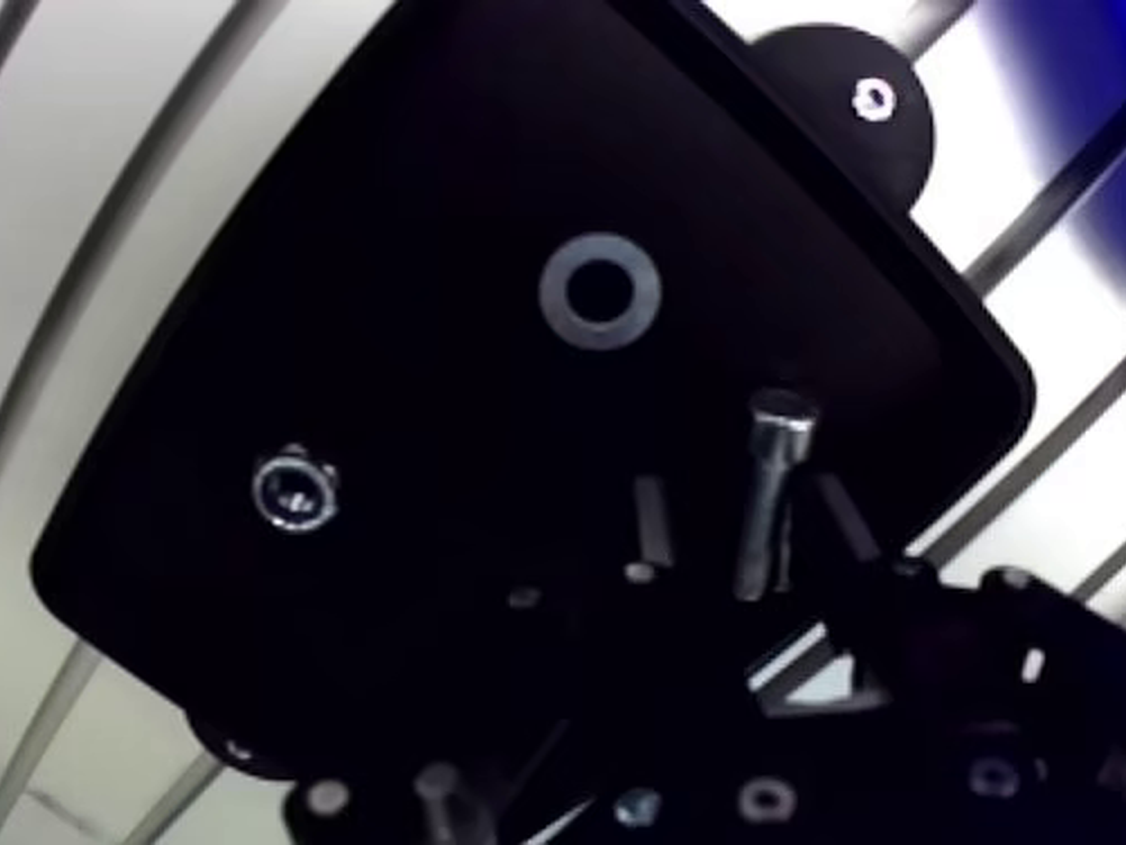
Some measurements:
Prompt: Grasp planning: width of the flat washer, in cm?
Response: Approximately 2.4 cm

Prompt: Distance from camera: which is greater, the small nut or the screw?
Response: The small nut

Prompt: Quick one: depth of the flat washer, in cm?
Response: Approximately 16.5 cm

